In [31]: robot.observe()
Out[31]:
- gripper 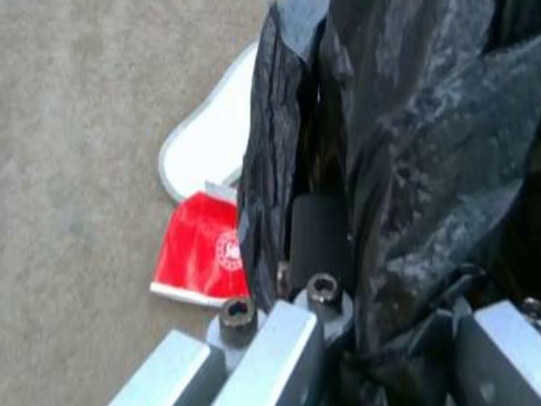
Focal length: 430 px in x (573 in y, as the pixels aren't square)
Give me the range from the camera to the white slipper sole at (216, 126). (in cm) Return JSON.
{"result_cm": 57.9}
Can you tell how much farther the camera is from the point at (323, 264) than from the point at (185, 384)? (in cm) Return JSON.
{"result_cm": 2.9}
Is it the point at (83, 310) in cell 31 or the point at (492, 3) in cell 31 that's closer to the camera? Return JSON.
{"result": "point at (492, 3) in cell 31"}
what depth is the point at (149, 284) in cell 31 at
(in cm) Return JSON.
{"result_cm": 50.9}
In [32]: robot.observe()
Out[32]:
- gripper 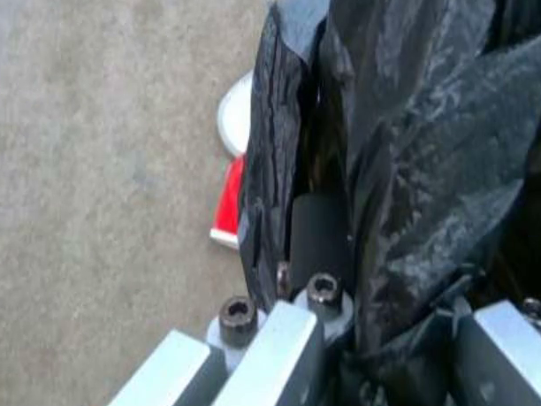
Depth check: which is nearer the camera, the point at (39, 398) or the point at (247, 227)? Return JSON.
{"result": "point at (247, 227)"}
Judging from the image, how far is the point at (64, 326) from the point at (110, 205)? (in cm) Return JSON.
{"result_cm": 11.6}
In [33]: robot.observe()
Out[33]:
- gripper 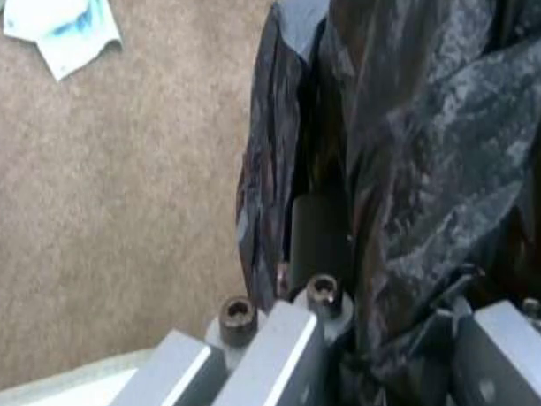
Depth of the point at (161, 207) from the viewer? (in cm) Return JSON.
{"result_cm": 44.3}
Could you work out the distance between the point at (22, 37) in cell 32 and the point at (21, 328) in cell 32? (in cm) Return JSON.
{"result_cm": 35.9}
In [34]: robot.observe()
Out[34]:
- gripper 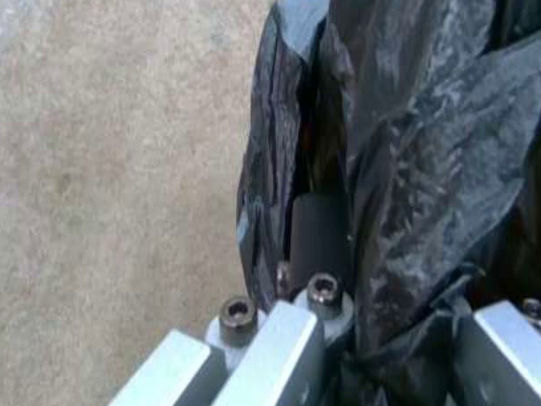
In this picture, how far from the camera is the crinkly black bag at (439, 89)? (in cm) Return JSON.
{"result_cm": 8.2}
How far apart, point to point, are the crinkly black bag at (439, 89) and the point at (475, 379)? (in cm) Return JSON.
{"result_cm": 4.5}
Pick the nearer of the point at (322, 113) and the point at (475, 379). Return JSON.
{"result": "point at (475, 379)"}
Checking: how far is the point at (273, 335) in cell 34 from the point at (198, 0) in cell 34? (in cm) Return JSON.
{"result_cm": 55.2}
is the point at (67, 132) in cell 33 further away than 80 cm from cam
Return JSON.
{"result": false}
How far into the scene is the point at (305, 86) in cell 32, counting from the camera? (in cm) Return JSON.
{"result_cm": 11.9}
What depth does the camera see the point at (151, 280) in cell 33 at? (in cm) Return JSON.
{"result_cm": 41.7}
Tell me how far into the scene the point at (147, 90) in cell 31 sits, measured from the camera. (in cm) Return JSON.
{"result_cm": 65.8}
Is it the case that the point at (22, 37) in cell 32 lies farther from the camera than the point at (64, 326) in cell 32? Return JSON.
{"result": true}
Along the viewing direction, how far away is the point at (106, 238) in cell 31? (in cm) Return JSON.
{"result_cm": 53.3}
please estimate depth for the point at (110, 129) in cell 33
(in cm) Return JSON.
{"result_cm": 45.4}
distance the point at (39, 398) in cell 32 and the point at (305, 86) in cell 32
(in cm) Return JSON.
{"result_cm": 41.3}
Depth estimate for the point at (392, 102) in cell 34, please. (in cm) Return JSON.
{"result_cm": 8.7}
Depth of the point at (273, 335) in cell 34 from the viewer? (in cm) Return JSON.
{"result_cm": 8.4}
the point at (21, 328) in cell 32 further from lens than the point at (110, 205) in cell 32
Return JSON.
{"result": false}
